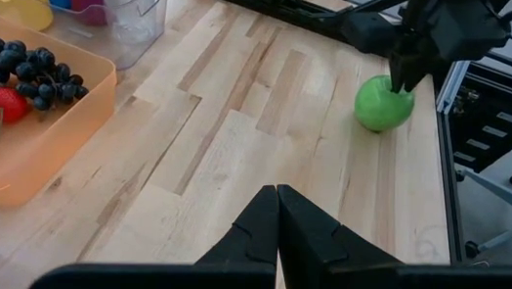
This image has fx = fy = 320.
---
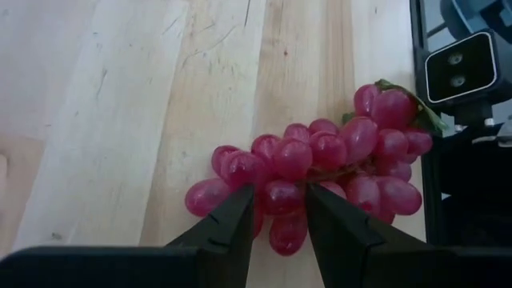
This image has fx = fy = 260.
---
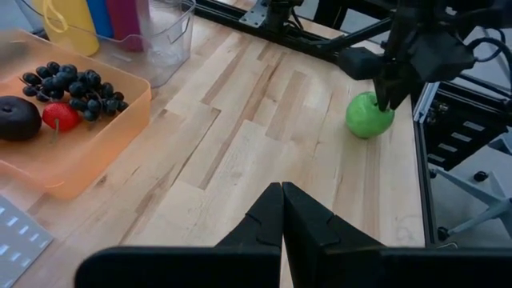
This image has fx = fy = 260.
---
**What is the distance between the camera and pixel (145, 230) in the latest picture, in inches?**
12.2 inches.

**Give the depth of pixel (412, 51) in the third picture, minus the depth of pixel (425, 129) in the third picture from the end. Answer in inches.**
-7.1 inches.

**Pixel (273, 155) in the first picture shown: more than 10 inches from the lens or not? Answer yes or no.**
Yes.

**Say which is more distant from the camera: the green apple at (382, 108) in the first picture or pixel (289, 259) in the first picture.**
The green apple at (382, 108) in the first picture.

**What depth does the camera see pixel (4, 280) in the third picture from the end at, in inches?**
10.6 inches.

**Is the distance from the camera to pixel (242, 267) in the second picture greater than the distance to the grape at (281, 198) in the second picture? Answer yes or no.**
No.

